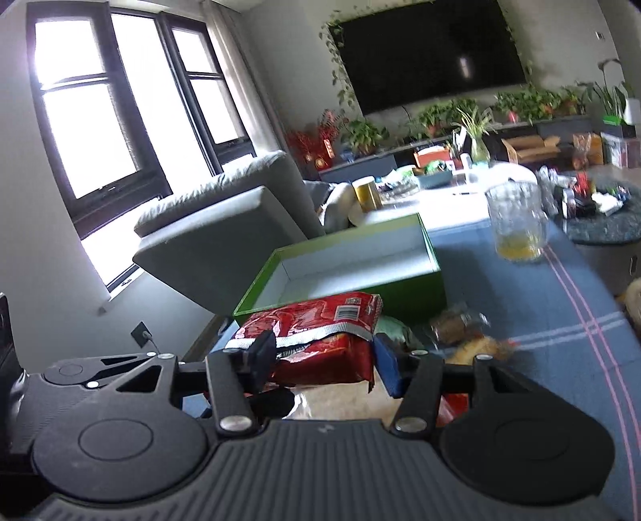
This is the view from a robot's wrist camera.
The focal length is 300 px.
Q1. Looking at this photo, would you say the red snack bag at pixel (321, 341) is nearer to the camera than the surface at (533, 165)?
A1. yep

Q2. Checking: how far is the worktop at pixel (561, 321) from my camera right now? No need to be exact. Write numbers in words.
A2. two hundred forty-five millimetres

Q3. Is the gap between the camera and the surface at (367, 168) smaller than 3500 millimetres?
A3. yep

